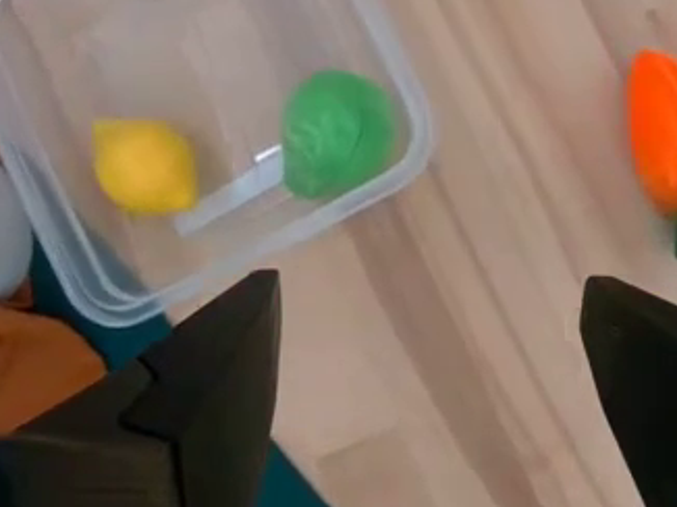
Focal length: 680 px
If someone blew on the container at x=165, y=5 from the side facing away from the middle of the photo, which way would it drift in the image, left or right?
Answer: right
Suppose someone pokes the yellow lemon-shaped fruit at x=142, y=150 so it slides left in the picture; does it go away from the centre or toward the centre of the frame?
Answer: away from the centre
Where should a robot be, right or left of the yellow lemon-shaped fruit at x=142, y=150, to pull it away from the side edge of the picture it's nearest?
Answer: right
